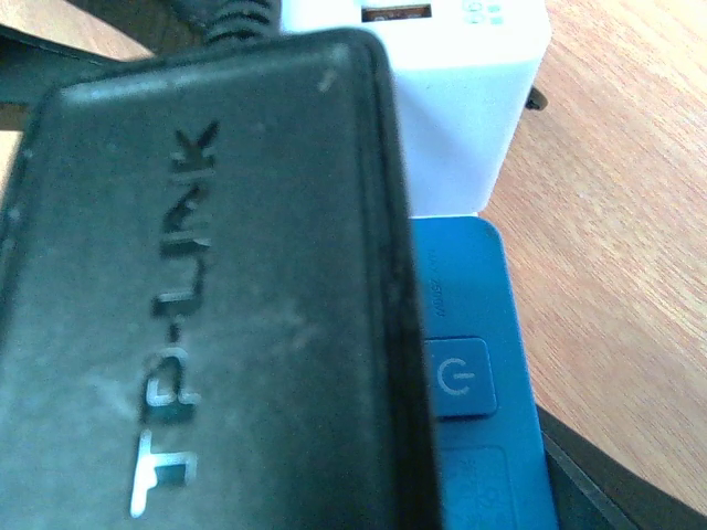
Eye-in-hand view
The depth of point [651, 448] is 14.4 cm.
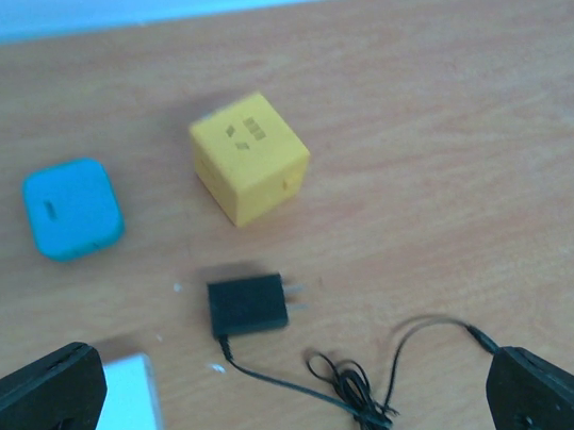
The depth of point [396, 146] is 35.9 cm.
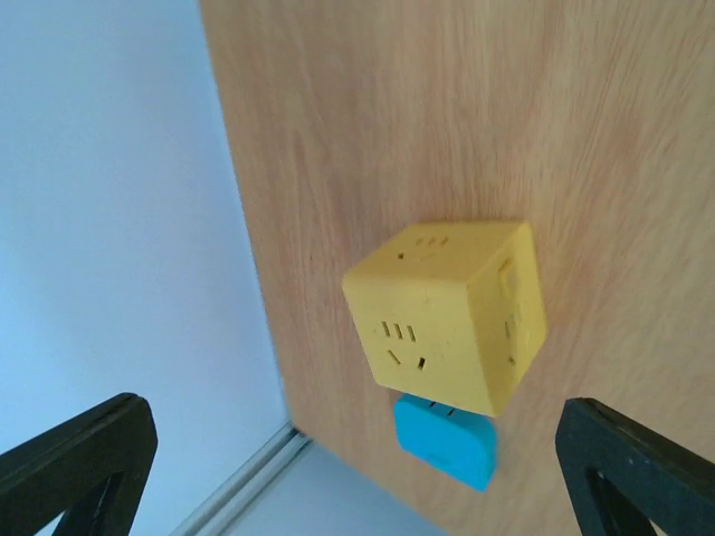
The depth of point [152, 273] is 29.6 cm.
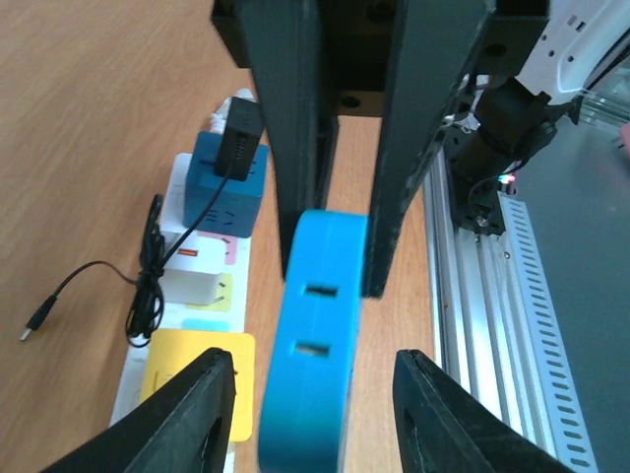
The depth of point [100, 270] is 31.7 cm.
